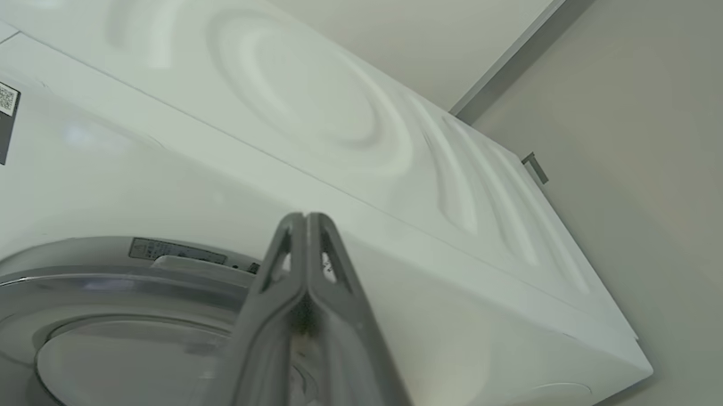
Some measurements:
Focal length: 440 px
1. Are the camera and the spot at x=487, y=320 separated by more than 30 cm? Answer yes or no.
Yes.
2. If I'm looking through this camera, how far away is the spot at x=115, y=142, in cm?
26.5 cm from the camera.
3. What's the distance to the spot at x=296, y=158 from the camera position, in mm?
I'd estimate 362 mm.
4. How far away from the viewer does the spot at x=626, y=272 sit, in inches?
The camera is 23.7 in from the spot at x=626, y=272.
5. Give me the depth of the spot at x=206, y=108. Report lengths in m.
Estimated at 0.330 m.
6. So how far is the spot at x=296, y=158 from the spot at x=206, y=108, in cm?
Approximately 8.2 cm.
